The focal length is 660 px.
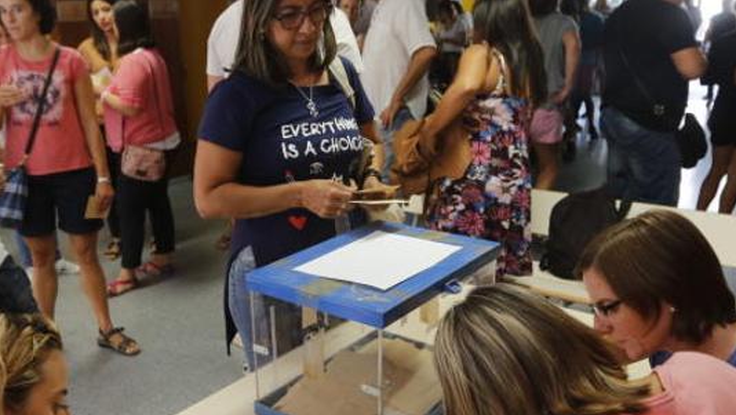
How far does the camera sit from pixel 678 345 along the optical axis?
3.95 ft

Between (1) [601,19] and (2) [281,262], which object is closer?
(2) [281,262]

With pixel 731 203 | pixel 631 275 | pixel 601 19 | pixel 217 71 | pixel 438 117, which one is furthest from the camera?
pixel 601 19

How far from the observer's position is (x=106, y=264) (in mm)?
4126

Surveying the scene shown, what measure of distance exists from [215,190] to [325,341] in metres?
0.42

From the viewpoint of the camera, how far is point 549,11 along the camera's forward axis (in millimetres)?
4836

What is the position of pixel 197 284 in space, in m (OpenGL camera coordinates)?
(-1.00, -0.45, -3.78)

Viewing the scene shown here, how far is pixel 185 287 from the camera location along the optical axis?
3733 millimetres

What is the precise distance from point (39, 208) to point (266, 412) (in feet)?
5.81

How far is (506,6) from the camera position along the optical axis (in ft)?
8.02

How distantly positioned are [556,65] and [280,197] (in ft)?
13.1

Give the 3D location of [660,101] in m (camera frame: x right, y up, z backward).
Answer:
(1.38, 0.50, -3.31)

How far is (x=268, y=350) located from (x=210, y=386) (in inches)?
57.7

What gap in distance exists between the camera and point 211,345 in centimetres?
306

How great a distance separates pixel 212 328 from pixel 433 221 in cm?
137

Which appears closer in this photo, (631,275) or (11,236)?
(631,275)

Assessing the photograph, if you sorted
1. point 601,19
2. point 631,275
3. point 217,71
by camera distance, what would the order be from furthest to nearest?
point 601,19, point 217,71, point 631,275

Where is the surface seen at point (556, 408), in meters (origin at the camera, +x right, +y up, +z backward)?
(0.23, -0.25, -0.83)

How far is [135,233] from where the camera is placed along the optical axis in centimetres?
365

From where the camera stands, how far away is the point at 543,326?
88cm

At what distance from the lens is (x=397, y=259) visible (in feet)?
4.32

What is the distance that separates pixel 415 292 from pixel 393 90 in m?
2.61
